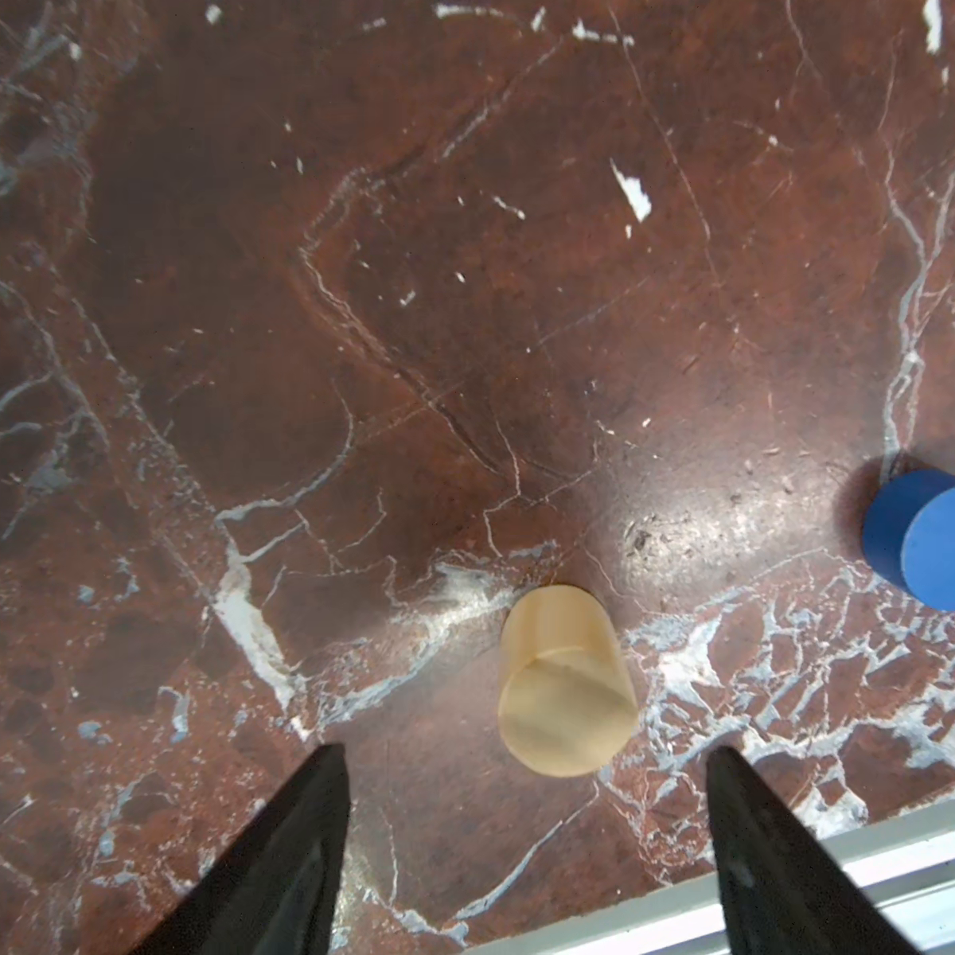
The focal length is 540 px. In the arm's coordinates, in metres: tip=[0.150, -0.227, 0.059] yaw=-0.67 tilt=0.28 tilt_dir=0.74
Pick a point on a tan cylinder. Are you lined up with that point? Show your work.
Tan cylinder: at (566, 683)
Where the gripper would land: (523, 706)
Offset right in the image ≈ 0.009 m
Offset up in the image ≈ 0.005 m
Image right, in the arm's axes = (cos(yaw), sin(yaw)) = (cos(-0.67), sin(-0.67)) = (0.784, -0.621)
Image up, in the arm's axes = (-sin(yaw), cos(yaw)) = (0.621, 0.784)
Move = offset right * image right + offset up * image up = 0.009 * (0.784, -0.621) + 0.005 * (0.621, 0.784) = (0.010, -0.002) m
New position = tip + move = (0.150, -0.227) + (0.010, -0.002) = (0.160, -0.229) m
Length of the move = sqrt(0.010^2 + (-0.002)^2) = 0.010 m
Lined up (within 0.02 m)? 0.010 < 0.02, so yes
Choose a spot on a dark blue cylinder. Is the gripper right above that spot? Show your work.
Dark blue cylinder: at (942, 538)
Where the gripper would land: (523, 706)
Offset right in the image ≈ 0.100 m
Offset up in the image ≈ 0.030 m
Image right, in the arm's axes = (cos(yaw), sin(yaw)) = (cos(-0.67), sin(-0.67)) = (0.784, -0.621)
Image up, in the arm's axes = (-sin(yaw), cos(yaw)) = (0.621, 0.784)
Move = offset right * image right + offset up * image up = 0.100 * (0.784, -0.621) + 0.030 * (0.621, 0.784) = (0.097, -0.039) m
New position = tip + move = (0.150, -0.227) + (0.097, -0.039) = (0.247, -0.266) m
Length of the move = sqrt(0.097^2 + (-0.039)^2) = 0.105 m
Lined up (within 0.02 m)? 0.105 >= 0.02, so no
